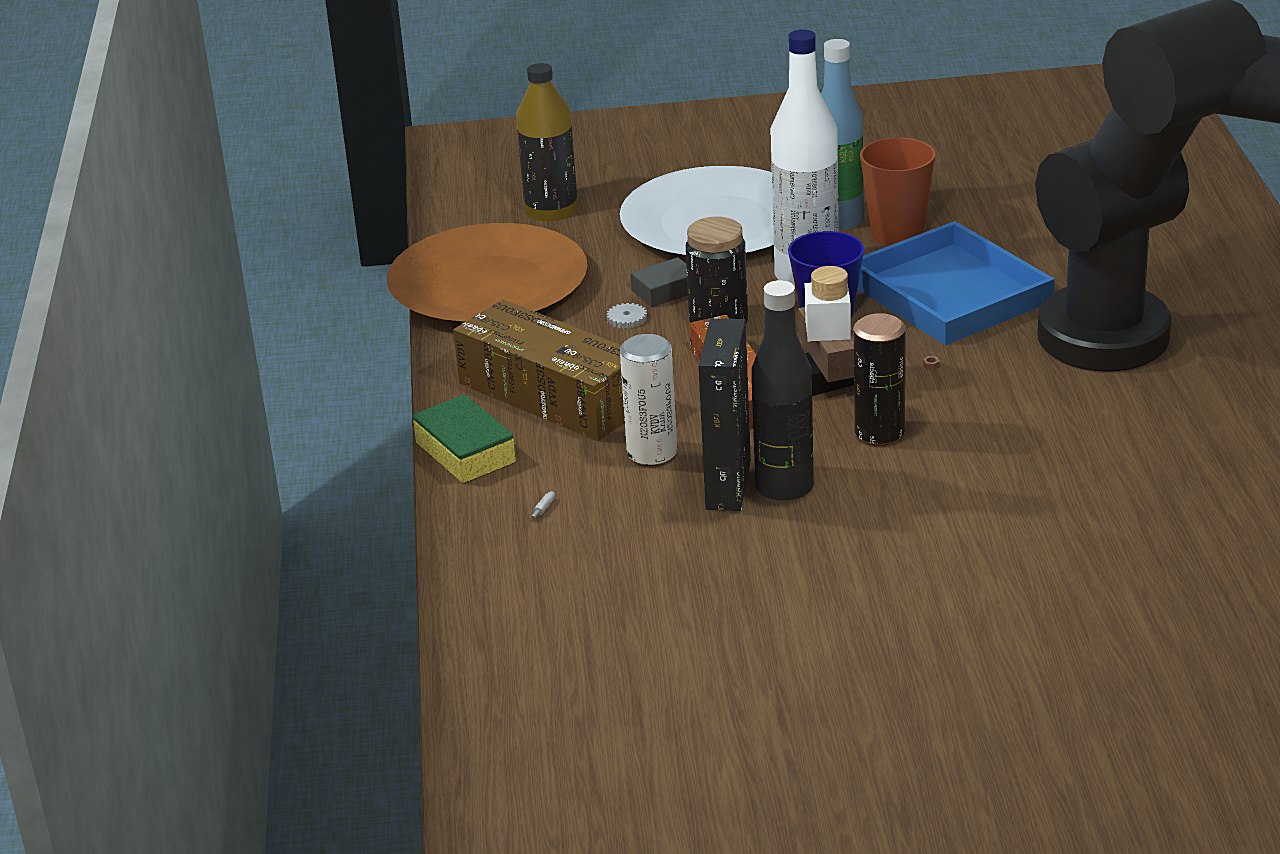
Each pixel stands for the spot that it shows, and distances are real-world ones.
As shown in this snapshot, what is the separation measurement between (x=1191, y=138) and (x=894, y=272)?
1.688 ft

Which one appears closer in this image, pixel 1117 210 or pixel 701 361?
pixel 701 361

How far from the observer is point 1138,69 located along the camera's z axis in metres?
2.386

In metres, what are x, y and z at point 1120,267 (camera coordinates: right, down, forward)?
(0.515, -0.171, 2.589)

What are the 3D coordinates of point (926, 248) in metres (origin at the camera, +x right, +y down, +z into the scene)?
(0.339, -0.211, 2.859)

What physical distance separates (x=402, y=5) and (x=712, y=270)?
8.794ft

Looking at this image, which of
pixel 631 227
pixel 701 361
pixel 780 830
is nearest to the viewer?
pixel 780 830

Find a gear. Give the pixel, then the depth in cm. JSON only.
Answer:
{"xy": [626, 316], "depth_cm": 277.1}

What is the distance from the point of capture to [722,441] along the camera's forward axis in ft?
7.880

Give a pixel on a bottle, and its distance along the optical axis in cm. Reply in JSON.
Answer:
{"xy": [546, 149], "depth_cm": 294.0}

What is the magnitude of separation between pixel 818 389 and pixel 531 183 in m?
0.547

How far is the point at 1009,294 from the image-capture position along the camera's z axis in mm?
2722

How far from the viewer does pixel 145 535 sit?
229.7 cm

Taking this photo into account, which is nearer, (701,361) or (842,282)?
(701,361)

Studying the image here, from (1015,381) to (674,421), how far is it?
39.1 cm

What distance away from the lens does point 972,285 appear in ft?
9.175

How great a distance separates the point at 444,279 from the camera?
2.876 meters

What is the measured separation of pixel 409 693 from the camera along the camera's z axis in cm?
322.4

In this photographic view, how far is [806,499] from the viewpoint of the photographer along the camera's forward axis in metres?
2.457
